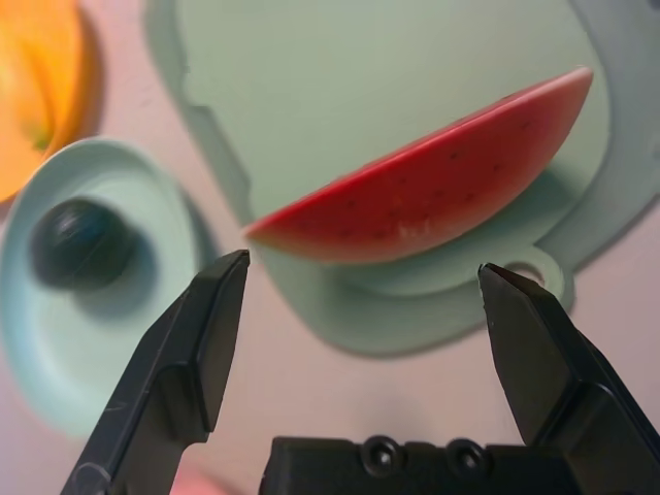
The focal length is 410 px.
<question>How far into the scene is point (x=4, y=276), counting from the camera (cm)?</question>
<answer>Its depth is about 29.4 centimetres.</answer>
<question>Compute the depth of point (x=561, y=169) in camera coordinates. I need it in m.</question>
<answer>Depth: 0.169 metres.</answer>
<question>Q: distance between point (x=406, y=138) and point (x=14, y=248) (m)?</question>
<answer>About 0.290 metres.</answer>
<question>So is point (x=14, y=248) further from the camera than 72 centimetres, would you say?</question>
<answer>No.</answer>
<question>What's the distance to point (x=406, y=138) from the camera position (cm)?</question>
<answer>Depth: 19.6 centimetres.</answer>
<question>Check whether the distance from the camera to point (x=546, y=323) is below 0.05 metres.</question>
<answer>No.</answer>
